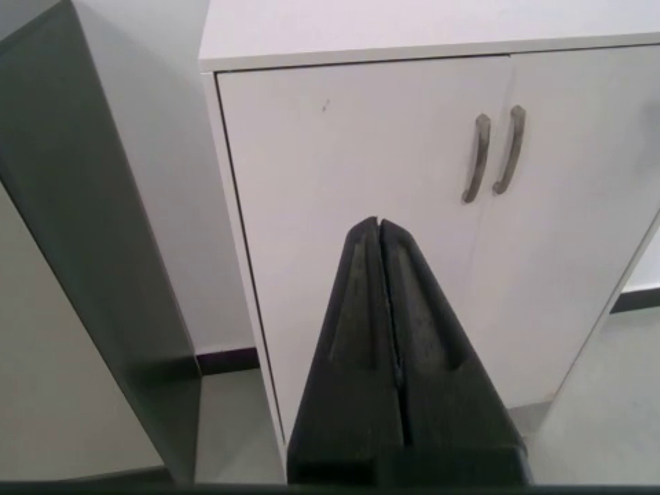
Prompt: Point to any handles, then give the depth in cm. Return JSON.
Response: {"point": [483, 149], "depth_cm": 43.8}

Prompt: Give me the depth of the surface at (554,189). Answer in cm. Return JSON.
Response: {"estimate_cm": 50.0}

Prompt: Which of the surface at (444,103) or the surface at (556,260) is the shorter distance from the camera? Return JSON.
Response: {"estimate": "surface at (444,103)"}

